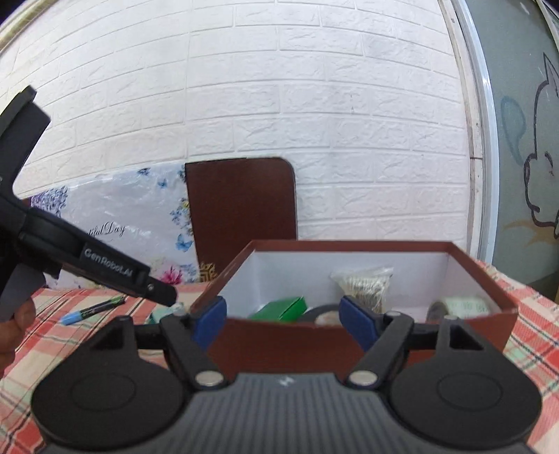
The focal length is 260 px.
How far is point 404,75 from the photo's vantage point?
1.520 feet

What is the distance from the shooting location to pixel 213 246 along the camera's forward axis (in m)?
0.49

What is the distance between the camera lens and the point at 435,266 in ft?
1.02

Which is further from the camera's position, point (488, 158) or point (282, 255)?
point (488, 158)

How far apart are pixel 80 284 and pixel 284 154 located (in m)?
0.56

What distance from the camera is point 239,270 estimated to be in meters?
0.30

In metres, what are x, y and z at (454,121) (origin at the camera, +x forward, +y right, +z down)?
(0.497, 0.418, -0.301)

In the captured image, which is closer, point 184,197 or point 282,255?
point 282,255

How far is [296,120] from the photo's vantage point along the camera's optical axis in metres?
0.47

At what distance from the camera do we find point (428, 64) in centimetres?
45.8

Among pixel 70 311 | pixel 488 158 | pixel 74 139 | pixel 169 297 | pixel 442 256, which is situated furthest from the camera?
pixel 488 158

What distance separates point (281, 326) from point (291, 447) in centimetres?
13.8

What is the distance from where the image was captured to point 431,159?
515 millimetres

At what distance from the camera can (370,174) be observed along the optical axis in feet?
1.68

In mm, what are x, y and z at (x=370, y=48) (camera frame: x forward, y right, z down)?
(442, 188, -435)

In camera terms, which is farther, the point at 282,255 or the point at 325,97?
the point at 325,97

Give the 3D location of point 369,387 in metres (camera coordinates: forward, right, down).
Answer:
(0.053, 0.020, 0.035)

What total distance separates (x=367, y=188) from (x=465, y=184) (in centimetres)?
29.2

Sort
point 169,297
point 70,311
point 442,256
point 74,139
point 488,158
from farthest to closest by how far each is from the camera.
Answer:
point 488,158 → point 74,139 → point 70,311 → point 442,256 → point 169,297

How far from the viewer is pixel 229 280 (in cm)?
27.0

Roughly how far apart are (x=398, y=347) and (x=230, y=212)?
0.44 meters

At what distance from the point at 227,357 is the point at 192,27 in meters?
0.61

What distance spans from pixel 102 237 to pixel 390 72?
2.385 feet
